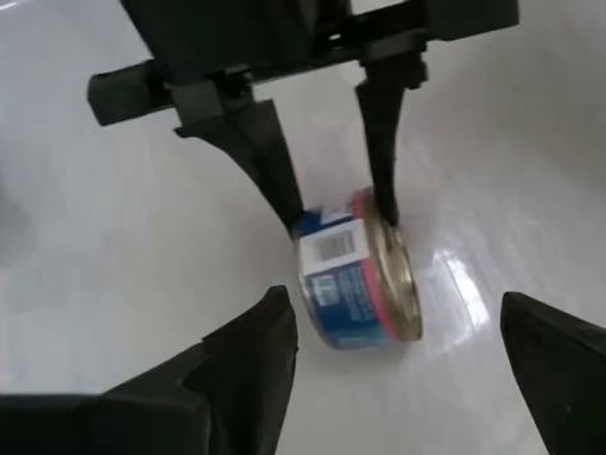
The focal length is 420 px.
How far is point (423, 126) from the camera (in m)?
0.320
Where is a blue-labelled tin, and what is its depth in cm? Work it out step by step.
Position in the image: (354, 269)
Edges: (338, 208), (372, 344)
Span in pixels = sqrt((372 - 338)**2 + (344 - 208)**2) = 140 px
Actual span ~ 7.2 cm
Depth = focal length * actual span / span in pixels = 420 * 7.2 / 140 = 21.6 cm
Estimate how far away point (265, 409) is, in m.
0.079
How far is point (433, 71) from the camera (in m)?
0.339
